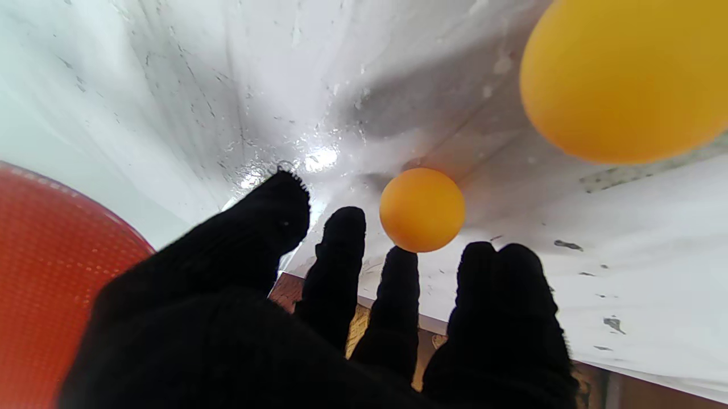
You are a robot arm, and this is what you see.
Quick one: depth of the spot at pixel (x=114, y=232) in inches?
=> about 4.4 inches
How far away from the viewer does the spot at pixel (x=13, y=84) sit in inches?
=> about 15.8 inches
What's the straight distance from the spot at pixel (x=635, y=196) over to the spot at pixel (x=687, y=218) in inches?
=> about 0.7 inches
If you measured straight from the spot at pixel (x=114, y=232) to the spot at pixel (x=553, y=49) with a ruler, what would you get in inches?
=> about 5.6 inches
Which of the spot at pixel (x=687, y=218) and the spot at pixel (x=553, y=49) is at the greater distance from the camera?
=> the spot at pixel (x=687, y=218)
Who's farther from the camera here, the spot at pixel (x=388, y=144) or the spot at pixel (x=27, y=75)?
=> the spot at pixel (x=27, y=75)
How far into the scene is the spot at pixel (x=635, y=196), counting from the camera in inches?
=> about 4.4 inches
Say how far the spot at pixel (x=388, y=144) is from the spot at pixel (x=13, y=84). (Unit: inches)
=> about 21.8 inches
